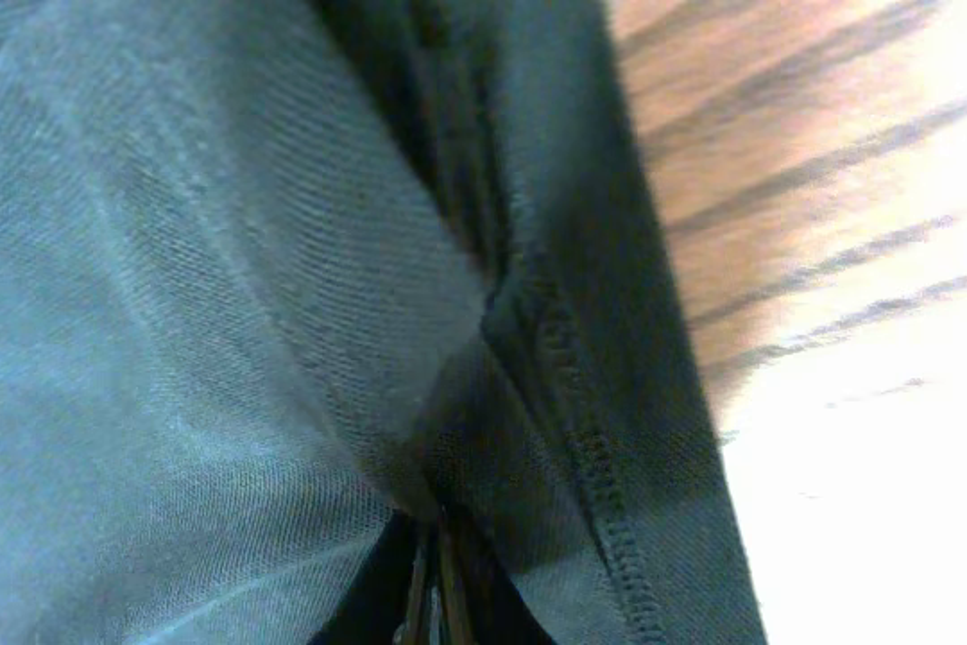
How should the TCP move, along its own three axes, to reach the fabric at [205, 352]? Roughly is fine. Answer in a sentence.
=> From the current fingertip position, the fabric is reached by moving 0.04 m to the left, 0.03 m up and 0.01 m forward.
